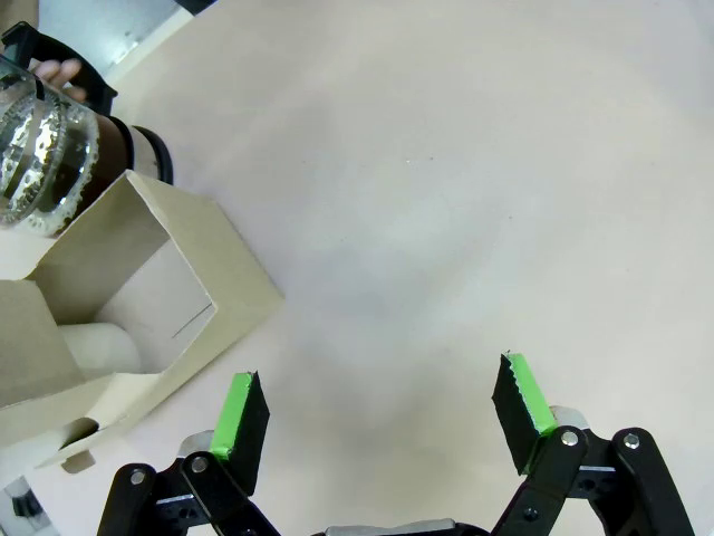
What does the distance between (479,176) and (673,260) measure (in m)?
0.148

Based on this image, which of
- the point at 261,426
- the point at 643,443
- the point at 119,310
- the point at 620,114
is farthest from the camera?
the point at 119,310

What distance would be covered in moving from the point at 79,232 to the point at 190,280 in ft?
0.292

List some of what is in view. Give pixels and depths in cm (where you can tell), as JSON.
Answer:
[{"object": "drink", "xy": [113, 151], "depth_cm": 20.4}, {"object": "carrier", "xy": [146, 290], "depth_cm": 26.5}, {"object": "glass press pot", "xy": [46, 144]}]

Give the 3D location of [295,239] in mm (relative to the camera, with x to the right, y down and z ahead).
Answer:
(-39, -21, 251)

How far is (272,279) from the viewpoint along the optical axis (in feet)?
0.825

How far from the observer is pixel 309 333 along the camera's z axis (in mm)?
246

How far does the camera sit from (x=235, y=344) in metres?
0.253

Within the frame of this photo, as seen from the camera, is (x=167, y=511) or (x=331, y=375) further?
(x=331, y=375)

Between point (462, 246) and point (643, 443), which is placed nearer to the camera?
point (643, 443)

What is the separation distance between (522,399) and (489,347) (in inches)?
4.95

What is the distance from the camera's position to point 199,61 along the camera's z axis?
27.0 cm

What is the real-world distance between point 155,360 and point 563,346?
0.274 m

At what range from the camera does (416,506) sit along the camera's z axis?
0.756 ft

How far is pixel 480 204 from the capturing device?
0.771 feet

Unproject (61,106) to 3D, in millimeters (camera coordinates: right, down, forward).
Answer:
(-158, -90, 163)

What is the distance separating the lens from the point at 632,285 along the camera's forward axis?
0.218 m

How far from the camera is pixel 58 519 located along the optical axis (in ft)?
0.899
